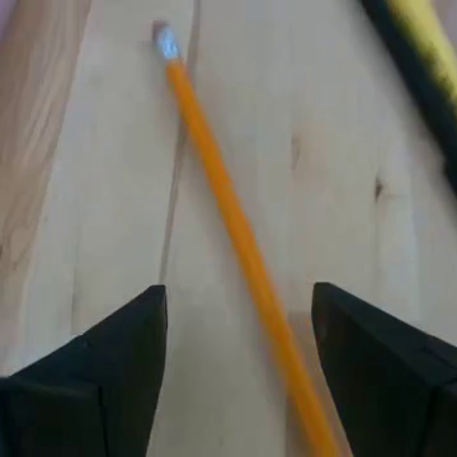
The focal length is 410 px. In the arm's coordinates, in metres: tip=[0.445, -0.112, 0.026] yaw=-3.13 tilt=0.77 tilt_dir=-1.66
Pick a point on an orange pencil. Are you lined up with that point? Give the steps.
Orange pencil: pixel (259, 283)
Spot straight below the gripper: (230, 325)
Gap right in the image ≈ 0.009 m
Gap up in the image ≈ 0.013 m
Image right, in the arm's axes = (cos(yaw), sin(yaw)) = (cos(-3.13), sin(-3.13)) = (-1.000, -0.012)
Image up, in the arm's axes = (-sin(yaw), cos(yaw)) = (0.012, -1.000)
Move = gap right · image right + gap up · image up = 0.009 · (-1.000, -0.012) + 0.013 · (0.012, -1.000) = (-0.009, -0.013) m
New position = tip + move = (0.445, -0.112) + (-0.009, -0.013) = (0.436, -0.125) m
Length of the move = √((-0.009)² + (-0.013)²) = 0.016 m
Lined up (within 0.02 m)? 0.016 < 0.02, so yes
